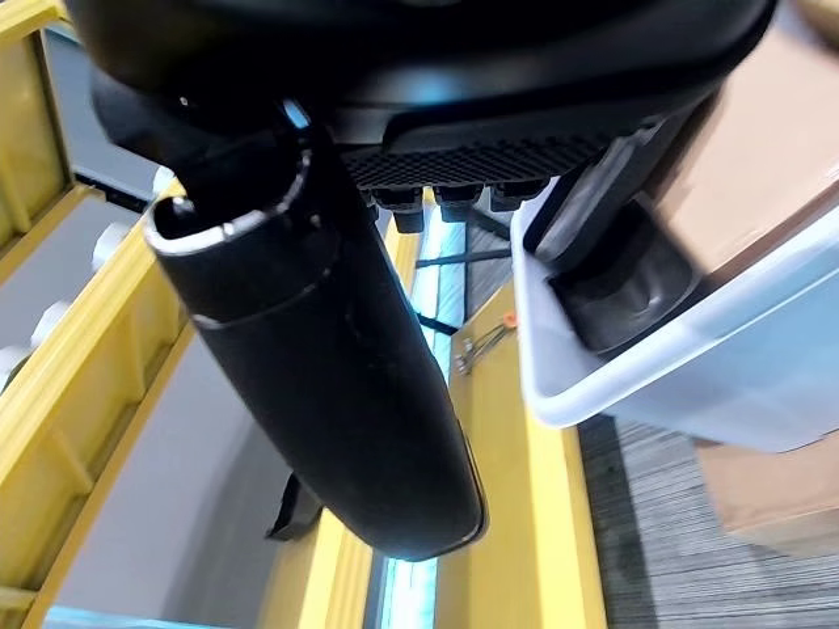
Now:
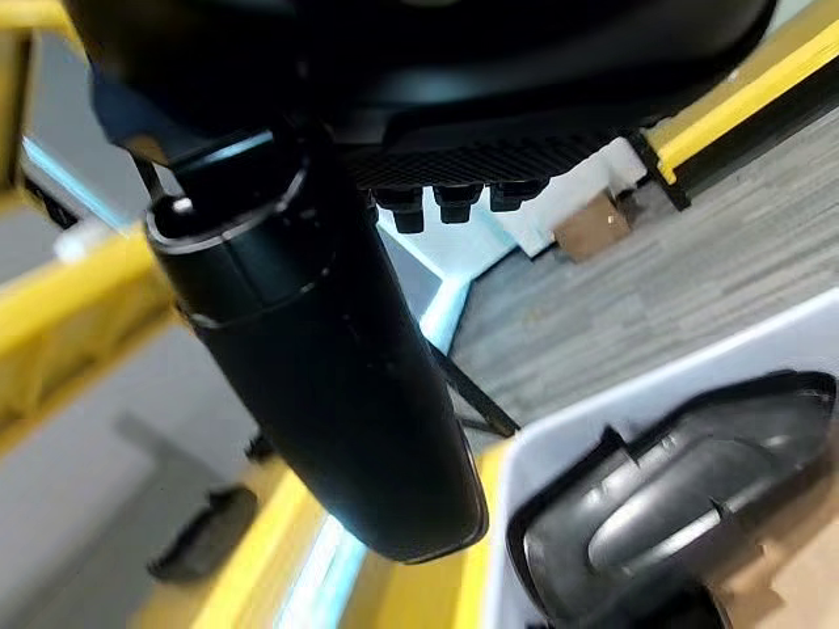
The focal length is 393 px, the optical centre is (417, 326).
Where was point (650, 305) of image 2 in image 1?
hidden
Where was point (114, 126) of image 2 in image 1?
on the gripper
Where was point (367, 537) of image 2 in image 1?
on the gripper
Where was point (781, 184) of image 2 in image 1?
out of view
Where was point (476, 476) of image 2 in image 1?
on the gripper
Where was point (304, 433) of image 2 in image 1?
on the gripper
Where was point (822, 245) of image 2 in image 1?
out of view
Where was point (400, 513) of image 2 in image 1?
on the gripper
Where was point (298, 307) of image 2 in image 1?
on the gripper
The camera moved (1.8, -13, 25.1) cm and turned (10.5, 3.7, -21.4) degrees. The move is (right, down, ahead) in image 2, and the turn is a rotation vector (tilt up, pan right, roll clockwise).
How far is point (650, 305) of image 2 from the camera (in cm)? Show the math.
Match in image 1: hidden, so can't triangulate
Estimated depth ≈ 126.9 cm
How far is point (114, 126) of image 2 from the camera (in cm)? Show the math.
Match in image 1: it moves with the camera, so can't triangulate
Estimated depth ≈ 4.8 cm
